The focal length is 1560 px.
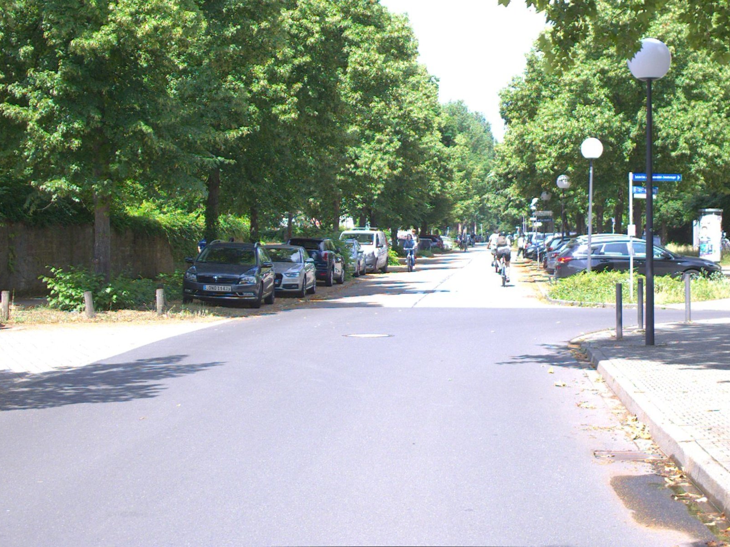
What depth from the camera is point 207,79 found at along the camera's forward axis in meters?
38.5

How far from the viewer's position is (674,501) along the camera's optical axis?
9.41m

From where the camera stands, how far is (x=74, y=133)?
1146 inches

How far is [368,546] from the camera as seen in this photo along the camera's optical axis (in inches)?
315

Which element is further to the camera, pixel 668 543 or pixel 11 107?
pixel 11 107

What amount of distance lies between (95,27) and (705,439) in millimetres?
19795

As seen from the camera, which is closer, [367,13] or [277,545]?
[277,545]

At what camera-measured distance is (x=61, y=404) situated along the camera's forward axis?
591 inches

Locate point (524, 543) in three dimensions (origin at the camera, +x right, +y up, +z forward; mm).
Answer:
(829, -1397, 8134)

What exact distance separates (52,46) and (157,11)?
404 centimetres

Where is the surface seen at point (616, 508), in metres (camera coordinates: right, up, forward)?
(1.48, -1.37, 9.16)

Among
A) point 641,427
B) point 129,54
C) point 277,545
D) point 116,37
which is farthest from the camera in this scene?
point 129,54

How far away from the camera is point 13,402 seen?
15.4 meters

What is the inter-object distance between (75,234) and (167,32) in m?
14.9

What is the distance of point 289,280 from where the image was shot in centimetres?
4217

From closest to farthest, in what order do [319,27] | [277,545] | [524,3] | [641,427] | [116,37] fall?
[277,545] → [641,427] → [524,3] → [116,37] → [319,27]

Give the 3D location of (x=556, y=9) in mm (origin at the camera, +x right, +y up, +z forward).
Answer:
(2016, 2770, 16450)

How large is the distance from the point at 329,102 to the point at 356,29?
2.01 m

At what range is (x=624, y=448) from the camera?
11.7 m

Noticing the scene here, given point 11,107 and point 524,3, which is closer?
point 524,3

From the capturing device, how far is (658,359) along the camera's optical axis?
58.9ft

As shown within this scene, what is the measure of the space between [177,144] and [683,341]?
12.2 metres

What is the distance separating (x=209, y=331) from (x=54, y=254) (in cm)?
1549
